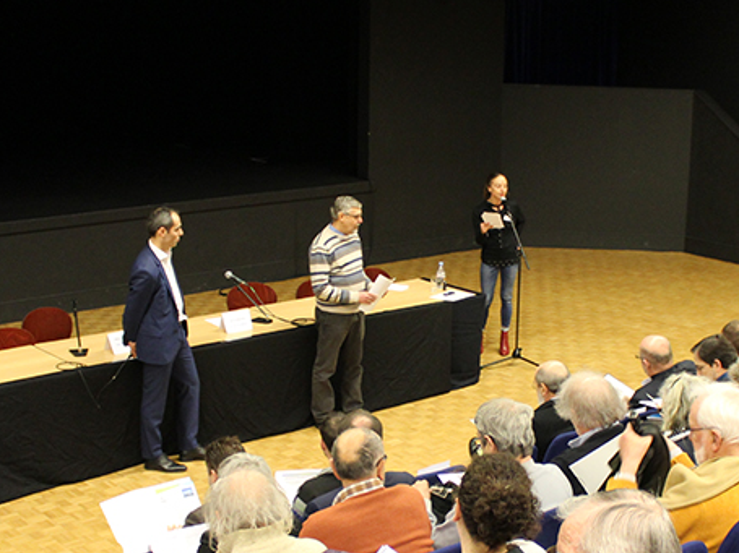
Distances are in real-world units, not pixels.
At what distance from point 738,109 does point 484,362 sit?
6.32m

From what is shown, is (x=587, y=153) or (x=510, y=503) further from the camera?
(x=587, y=153)

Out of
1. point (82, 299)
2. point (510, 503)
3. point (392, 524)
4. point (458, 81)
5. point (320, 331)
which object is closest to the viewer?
point (510, 503)

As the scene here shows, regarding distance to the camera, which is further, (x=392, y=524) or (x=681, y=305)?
(x=681, y=305)

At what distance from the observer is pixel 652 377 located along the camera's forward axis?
6.45 meters

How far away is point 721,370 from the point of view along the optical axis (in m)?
6.08

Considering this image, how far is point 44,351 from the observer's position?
7694 mm

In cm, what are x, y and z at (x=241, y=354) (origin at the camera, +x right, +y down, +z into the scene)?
(-81, 50, 806)

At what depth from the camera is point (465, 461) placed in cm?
766

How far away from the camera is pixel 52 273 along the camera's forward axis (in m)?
10.7

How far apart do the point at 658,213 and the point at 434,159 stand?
279 cm

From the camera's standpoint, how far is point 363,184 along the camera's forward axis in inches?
496

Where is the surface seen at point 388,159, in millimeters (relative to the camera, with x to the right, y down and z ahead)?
(204, -1186, 12843)

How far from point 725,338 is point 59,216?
242 inches

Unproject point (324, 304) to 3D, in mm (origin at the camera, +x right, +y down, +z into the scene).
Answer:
(-288, 179, 8082)

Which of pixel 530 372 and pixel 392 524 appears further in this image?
pixel 530 372

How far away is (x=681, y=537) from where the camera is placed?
157 inches

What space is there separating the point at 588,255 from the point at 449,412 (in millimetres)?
5598

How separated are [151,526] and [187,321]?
2.78 metres

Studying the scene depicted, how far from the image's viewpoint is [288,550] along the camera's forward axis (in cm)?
370

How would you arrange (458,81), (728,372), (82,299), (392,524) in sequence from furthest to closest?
(458,81) > (82,299) > (728,372) > (392,524)

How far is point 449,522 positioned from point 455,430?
353cm

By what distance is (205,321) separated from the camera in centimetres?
827
